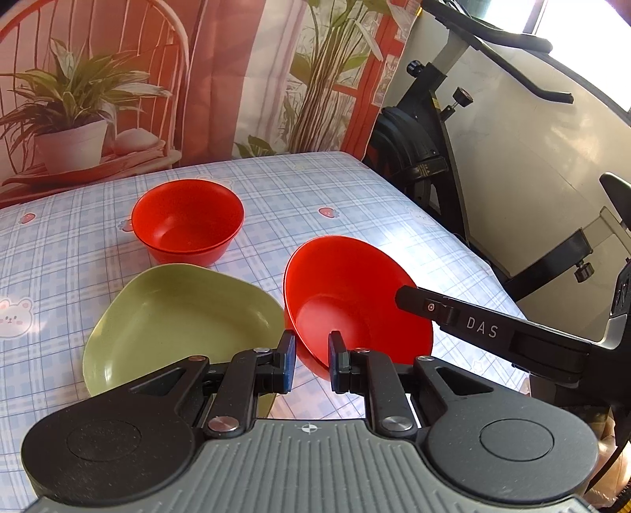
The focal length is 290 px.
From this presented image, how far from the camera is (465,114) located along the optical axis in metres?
0.798

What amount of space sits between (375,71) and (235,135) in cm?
36.5

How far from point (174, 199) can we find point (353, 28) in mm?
500

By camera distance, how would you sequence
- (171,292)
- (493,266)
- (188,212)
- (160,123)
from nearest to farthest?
(171,292) < (188,212) < (160,123) < (493,266)

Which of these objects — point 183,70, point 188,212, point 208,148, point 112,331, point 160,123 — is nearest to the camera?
point 112,331

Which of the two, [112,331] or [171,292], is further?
[171,292]

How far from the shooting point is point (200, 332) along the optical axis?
23.3 centimetres

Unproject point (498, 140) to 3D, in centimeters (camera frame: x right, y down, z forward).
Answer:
(62.0, -40.7, 74.7)

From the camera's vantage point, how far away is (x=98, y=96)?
1.036 ft

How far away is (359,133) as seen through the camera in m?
0.693

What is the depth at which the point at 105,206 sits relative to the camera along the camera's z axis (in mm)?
310

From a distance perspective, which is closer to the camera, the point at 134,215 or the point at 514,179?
the point at 134,215

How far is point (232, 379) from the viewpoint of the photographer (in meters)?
0.079

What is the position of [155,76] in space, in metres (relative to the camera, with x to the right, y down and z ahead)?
(-0.252, -0.308, 0.356)

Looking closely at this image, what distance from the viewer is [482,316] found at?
0.383ft

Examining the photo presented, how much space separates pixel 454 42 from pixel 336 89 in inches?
14.39

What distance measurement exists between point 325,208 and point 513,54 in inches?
33.17

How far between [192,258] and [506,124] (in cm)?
97.8

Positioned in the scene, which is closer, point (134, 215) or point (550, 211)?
point (134, 215)

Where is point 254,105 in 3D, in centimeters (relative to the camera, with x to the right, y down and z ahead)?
(-10.8, -31.5, 50.9)

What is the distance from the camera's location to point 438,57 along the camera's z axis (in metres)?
0.574

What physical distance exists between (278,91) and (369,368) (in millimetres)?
573

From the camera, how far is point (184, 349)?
0.720 feet
